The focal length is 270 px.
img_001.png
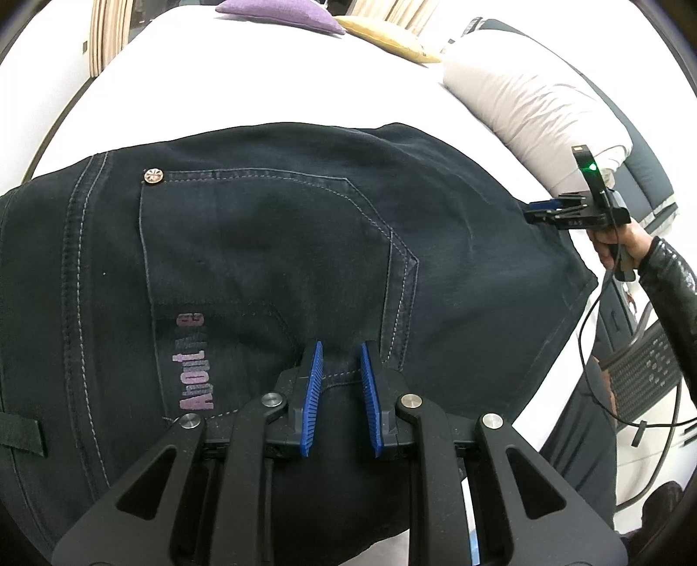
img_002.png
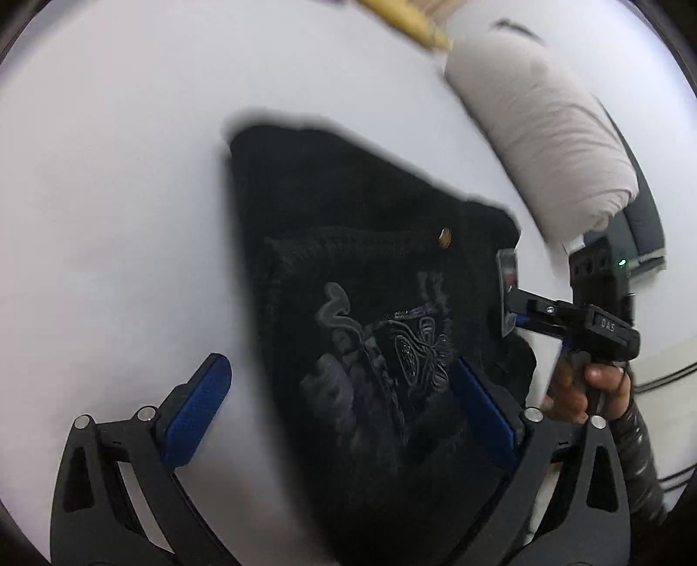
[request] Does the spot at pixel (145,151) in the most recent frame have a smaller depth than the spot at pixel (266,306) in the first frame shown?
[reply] no
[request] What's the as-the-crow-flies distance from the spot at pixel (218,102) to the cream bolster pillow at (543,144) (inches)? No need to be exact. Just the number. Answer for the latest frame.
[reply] 25
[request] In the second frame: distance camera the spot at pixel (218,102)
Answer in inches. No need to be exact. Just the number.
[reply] 10
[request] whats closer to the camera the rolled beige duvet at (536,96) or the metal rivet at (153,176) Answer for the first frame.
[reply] metal rivet
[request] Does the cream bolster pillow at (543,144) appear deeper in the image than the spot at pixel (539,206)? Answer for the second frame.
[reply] no
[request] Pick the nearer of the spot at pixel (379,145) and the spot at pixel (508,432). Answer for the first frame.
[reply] spot at pixel (508,432)
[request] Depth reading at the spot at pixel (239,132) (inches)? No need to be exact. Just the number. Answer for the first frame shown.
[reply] 6
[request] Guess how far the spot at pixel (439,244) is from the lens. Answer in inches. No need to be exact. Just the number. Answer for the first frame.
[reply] 7
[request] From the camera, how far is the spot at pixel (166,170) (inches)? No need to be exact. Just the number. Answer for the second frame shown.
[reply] 8
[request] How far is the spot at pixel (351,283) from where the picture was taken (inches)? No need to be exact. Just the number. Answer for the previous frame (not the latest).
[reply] 6
